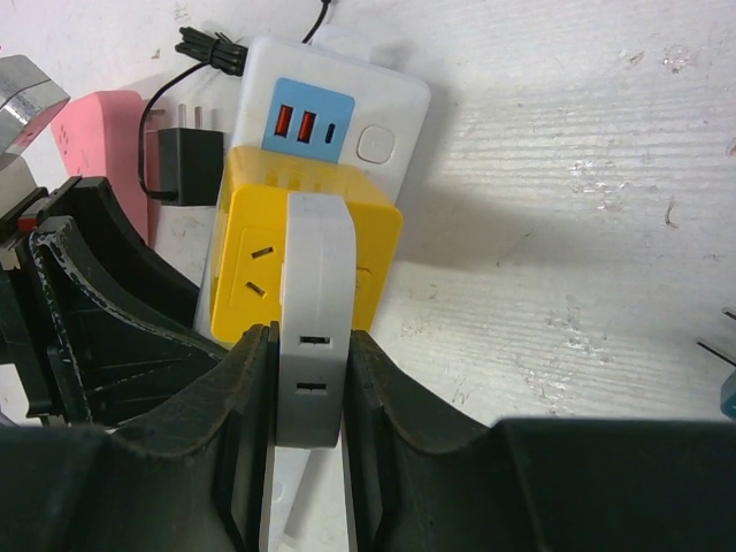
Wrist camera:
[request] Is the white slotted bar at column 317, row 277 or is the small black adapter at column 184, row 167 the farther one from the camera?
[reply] My answer is the small black adapter.
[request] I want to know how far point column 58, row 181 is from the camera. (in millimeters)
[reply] I'd say 467 mm.
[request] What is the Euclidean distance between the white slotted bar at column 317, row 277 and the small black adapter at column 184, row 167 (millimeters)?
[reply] 219 mm
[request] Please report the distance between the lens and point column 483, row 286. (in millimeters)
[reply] Maybe 234 mm.
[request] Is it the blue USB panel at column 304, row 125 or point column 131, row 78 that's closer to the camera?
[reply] Going with the blue USB panel at column 304, row 125.
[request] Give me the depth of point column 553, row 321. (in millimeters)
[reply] Roughly 219 mm.
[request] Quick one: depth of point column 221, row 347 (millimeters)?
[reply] I'd say 241 mm.
